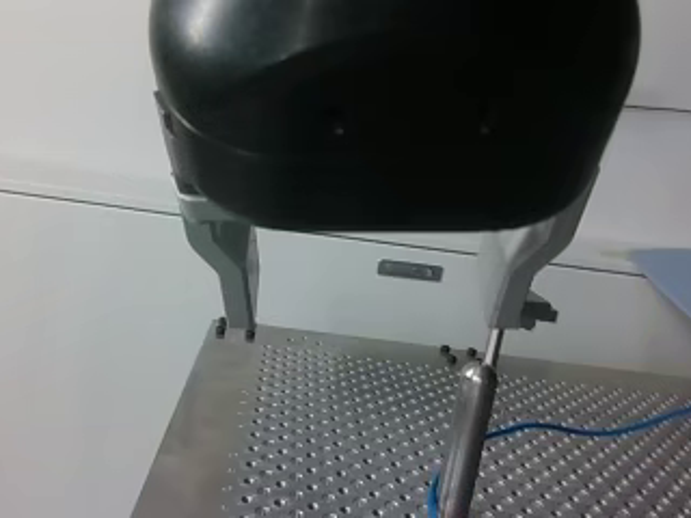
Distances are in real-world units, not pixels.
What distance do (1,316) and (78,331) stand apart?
13.4 centimetres

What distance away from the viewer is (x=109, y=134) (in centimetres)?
114.7

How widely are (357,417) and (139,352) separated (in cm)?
74.9

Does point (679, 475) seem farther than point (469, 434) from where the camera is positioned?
Yes

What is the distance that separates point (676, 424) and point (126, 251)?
858mm

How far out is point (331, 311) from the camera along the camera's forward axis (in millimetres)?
1167

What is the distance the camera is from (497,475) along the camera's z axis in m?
0.466

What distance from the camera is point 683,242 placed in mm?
1308

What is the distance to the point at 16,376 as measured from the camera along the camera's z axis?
3.806 feet

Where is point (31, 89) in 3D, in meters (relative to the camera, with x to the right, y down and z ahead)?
(-0.540, -0.291, 1.125)

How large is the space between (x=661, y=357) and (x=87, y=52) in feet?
3.785

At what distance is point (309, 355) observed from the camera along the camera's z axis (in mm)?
638

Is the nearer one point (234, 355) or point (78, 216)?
point (234, 355)

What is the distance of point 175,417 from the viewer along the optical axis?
47.1 centimetres

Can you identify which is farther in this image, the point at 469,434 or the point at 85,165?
the point at 85,165

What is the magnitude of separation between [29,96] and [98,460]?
0.673m

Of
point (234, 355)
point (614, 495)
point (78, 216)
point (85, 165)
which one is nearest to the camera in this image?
point (614, 495)

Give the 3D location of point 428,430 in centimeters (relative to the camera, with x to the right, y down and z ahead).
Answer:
(6.6, 13.6, 51.8)

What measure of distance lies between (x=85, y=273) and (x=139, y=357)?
17.8 centimetres

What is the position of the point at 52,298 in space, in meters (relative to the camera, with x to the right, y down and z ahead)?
(-0.508, 0.069, 1.125)

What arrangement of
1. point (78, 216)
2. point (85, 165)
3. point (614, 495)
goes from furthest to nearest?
point (85, 165) > point (78, 216) > point (614, 495)

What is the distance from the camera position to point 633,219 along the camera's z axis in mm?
1290

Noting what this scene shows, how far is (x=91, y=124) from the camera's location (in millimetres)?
1141
